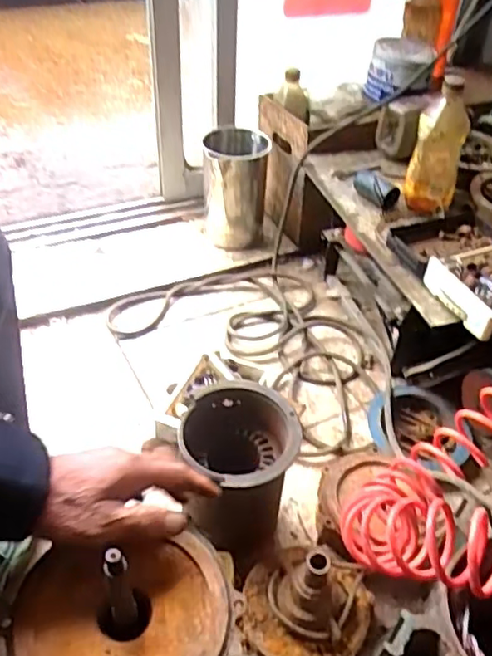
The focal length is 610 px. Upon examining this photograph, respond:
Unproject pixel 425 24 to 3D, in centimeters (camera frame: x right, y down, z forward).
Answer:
(36.4, -61.6, 123.5)

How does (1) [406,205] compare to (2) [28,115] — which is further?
(2) [28,115]

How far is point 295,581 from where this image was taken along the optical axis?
68.3 cm

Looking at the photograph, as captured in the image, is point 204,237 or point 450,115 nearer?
point 450,115

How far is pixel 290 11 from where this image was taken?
47.62 inches

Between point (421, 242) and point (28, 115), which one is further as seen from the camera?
point (28, 115)

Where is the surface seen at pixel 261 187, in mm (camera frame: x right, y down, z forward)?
(35, -310, 1352)

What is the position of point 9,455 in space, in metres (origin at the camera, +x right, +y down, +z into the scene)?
(-0.162, 0.088, 0.426)

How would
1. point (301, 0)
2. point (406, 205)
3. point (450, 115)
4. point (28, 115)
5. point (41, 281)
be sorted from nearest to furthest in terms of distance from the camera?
point (450, 115)
point (406, 205)
point (301, 0)
point (41, 281)
point (28, 115)

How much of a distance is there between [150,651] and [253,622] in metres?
0.319

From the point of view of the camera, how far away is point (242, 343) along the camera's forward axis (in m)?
1.087

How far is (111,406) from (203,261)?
14.24 inches

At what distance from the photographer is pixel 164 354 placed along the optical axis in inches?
42.43

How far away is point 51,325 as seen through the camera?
1.109 metres

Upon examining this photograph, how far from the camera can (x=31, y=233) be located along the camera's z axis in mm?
1278

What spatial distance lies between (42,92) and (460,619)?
57.26 inches

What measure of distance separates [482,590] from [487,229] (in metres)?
0.587

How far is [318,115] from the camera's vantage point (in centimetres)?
119.0

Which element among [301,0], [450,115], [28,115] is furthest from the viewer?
[28,115]

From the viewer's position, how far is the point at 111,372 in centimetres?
109.5

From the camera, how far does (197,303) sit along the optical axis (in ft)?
3.847

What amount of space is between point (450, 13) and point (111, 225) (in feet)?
2.701

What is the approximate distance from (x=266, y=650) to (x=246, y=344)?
1.734 ft
